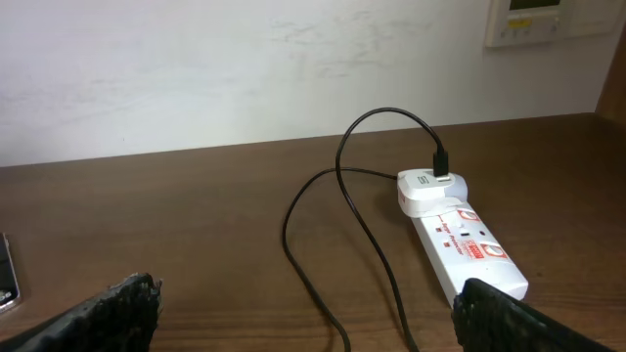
(1) is the camera less than 0.6 meters away from the surface at (209, 295)
Write 1 for yes and 0 for no.
Solution: 1
(2) Let me know the depth of the surface at (260, 221). (in m) Round it.
Solution: 0.41
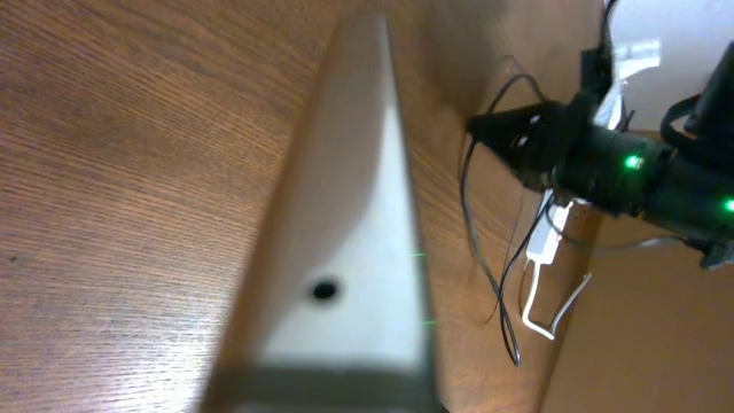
(3) is the camera less than 0.3 meters away from the surface at (237, 115)
Write 1 for yes and 0 for no.
Solution: 1
(4) Let me know the depth of the surface at (177, 280). (in m) Round it.
Solution: 0.19
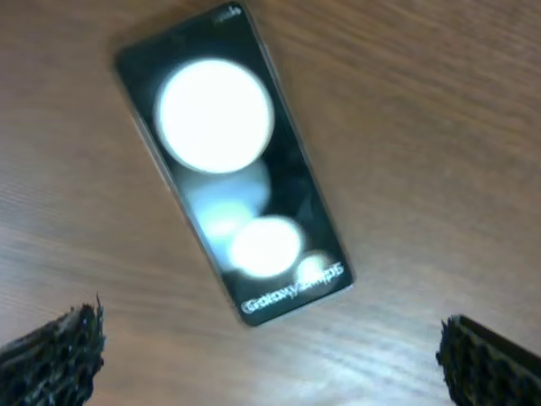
(5) is the camera less than 0.099 meters away from the surface at (333, 315)
Write 1 for yes and 0 for no.
Solution: 0
(6) Let me know the depth of the surface at (52, 282). (in m) Round it.
Solution: 0.21
